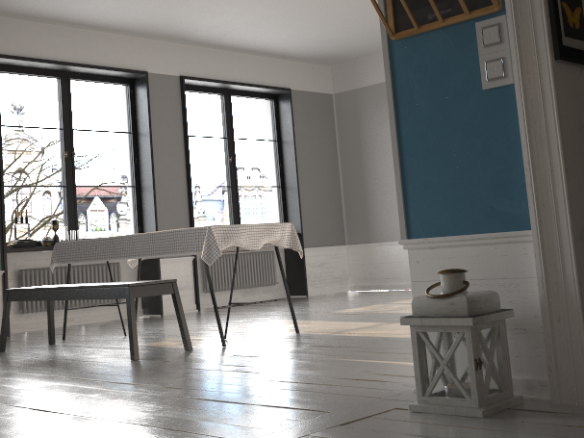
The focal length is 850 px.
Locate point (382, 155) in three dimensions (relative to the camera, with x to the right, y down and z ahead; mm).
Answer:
(1148, -814, 10933)

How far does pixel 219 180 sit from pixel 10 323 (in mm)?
44227

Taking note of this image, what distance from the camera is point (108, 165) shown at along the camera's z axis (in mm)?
45977

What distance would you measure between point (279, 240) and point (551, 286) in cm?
320

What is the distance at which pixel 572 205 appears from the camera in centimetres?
301

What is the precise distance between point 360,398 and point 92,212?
43021mm

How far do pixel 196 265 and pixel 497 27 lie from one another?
21.6 feet

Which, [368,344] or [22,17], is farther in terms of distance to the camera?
[22,17]

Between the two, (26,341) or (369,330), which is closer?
(369,330)

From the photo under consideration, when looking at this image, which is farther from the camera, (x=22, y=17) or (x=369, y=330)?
(x=22, y=17)

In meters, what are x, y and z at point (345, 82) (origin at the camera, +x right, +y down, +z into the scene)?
(0.72, -1.82, 11.29)

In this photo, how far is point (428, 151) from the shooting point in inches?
133

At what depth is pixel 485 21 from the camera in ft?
10.5

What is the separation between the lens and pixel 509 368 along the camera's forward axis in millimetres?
3086

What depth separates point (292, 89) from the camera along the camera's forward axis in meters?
10.9

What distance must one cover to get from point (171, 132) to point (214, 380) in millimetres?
5548

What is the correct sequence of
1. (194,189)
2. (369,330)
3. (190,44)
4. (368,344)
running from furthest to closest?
(194,189)
(190,44)
(369,330)
(368,344)

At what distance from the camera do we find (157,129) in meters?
9.14

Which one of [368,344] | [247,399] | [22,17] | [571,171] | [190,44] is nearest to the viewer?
[571,171]

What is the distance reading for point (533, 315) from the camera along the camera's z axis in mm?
3121

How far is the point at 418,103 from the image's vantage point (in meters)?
3.41

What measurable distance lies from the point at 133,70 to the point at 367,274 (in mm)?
4158

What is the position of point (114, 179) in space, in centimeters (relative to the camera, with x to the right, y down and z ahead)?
(-978, -215, 4621)
